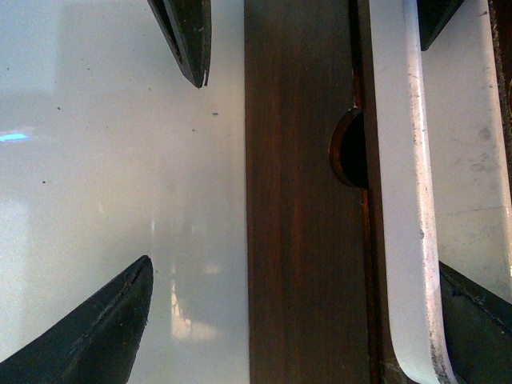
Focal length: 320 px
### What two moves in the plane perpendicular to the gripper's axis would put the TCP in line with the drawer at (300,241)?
right: 1.7 centimeters; down: 4.4 centimeters

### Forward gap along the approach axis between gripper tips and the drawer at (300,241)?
roughly 6.9 centimeters

